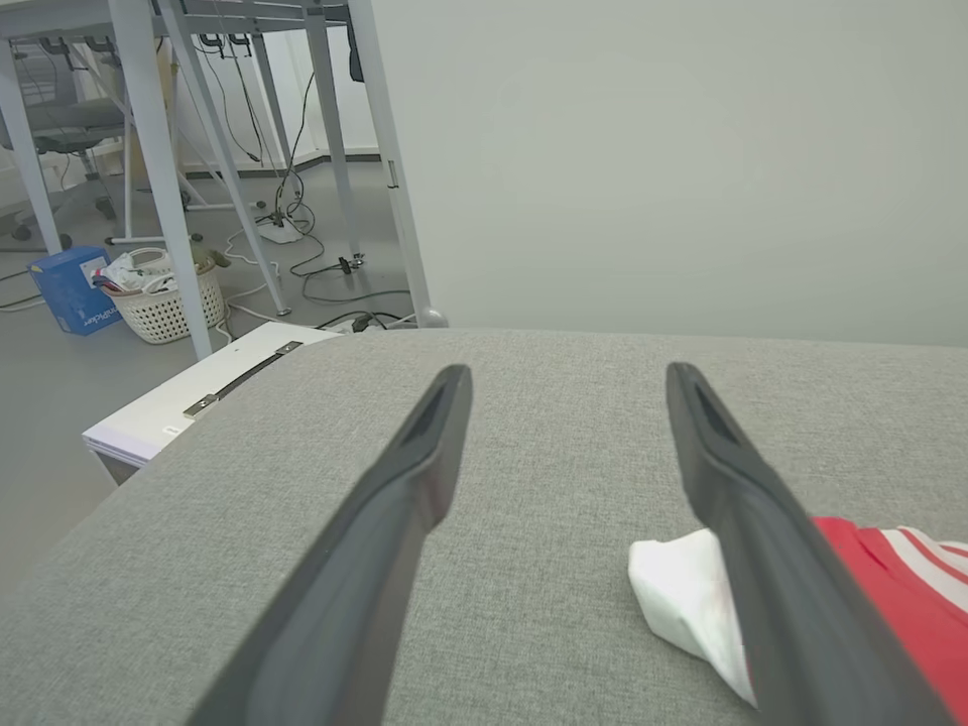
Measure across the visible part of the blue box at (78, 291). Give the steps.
Real size ≈ 21.0 cm
Endpoints: (64, 251), (93, 331)
Apparent size = √((93 - 64)² + (331 - 251)²) = 85 px
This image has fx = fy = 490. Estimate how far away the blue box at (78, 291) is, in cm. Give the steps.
Distance from the camera = focal length × real size / apparent size = 490 × 21.0 / 85 = 121.1 cm
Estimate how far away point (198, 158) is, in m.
2.546
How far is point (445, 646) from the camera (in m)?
0.198
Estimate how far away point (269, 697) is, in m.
0.049
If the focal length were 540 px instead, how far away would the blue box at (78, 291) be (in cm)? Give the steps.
Distance from the camera = focal length × real size / apparent size = 540 × 21.0 / 85 = 133.4 cm
